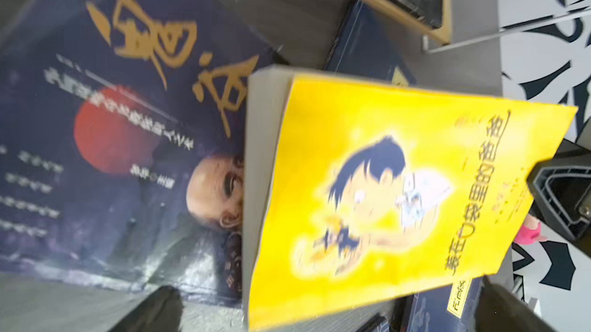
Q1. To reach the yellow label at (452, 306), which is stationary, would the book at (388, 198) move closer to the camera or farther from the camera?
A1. farther

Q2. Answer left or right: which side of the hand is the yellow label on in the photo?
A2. right

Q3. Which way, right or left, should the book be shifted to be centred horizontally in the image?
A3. left

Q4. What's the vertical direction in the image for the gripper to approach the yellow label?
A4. down

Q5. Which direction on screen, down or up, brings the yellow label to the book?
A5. up

